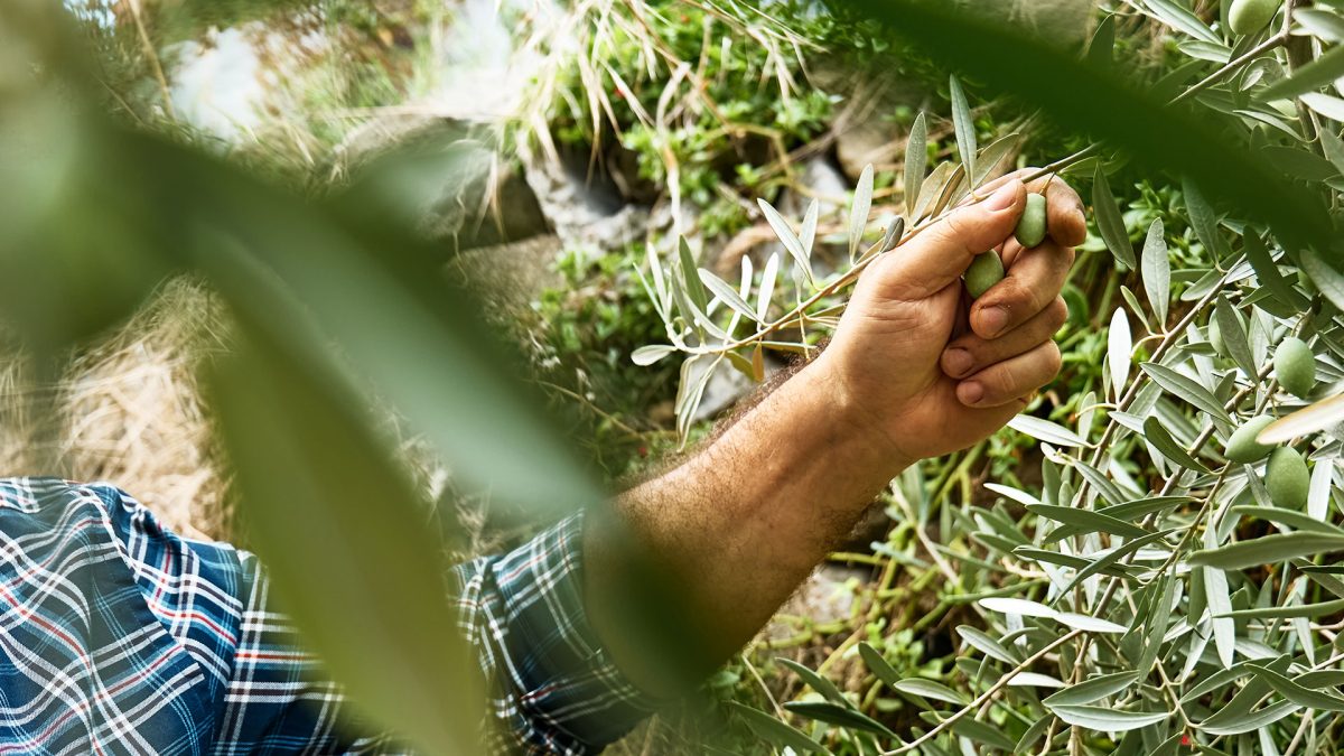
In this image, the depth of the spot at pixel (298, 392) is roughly one hundred fifty centimetres.
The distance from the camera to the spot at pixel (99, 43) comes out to one hundred fifty-six centimetres.
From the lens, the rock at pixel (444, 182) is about one hundred fifty-eight centimetres away.
